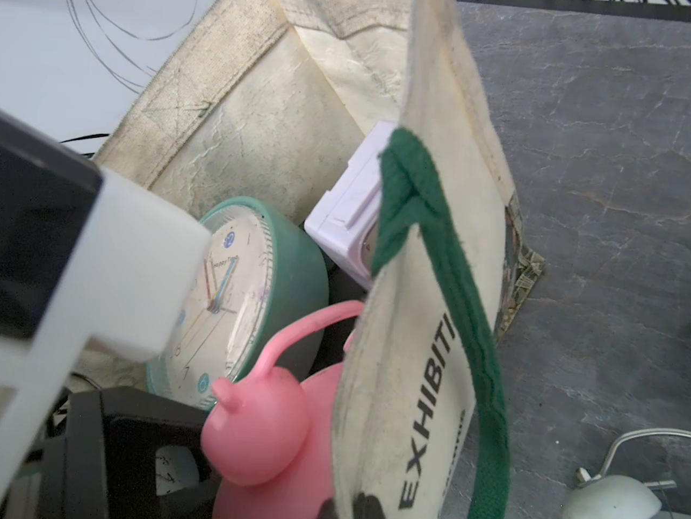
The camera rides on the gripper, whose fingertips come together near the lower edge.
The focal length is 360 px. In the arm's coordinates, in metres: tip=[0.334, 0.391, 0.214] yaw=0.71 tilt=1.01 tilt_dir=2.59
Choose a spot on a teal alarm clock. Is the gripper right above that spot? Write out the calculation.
Teal alarm clock: at (259, 283)
Where the gripper would land: (472, 513)
Offset right in the picture ≈ -0.064 m
Offset up in the picture ≈ 0.096 m
Picture right, in the arm's axes = (cos(yaw), sin(yaw)) = (cos(0.71), sin(0.71)) = (0.758, 0.652)
Picture up, in the arm's axes = (-sin(yaw), cos(yaw)) = (-0.652, 0.758)
Move = offset right × picture right + offset up × picture up = -0.064 × (0.758, 0.652) + 0.096 × (-0.652, 0.758) = (-0.111, 0.031) m
Goal = tip + move = (0.334, 0.391) + (-0.111, 0.031) = (0.223, 0.422) m
Distance to move = √((-0.111)² + 0.031²) = 0.115 m
Lined up (within 0.02 m)? 0.115 ≥ 0.02, so no
